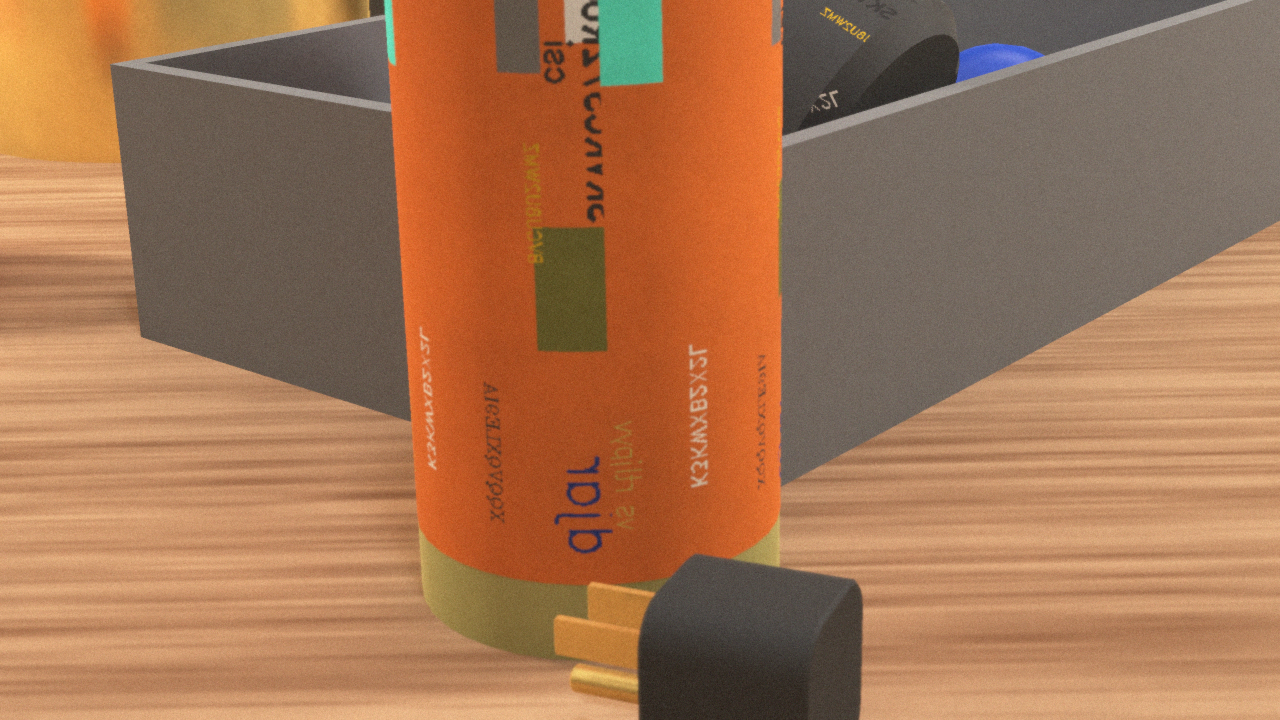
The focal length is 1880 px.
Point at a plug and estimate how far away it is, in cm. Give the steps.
Location: (723, 644)
Edges: (554, 636), (861, 636)
Apparent size = 861 − 554 = 307 px
Real size ≈ 4.9 cm
Distance = focal length × real size / apparent size = 1880 × 4.9 / 307 = 30.0 cm
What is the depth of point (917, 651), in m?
0.337
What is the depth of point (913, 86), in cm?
46.6
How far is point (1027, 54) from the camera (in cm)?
57.3
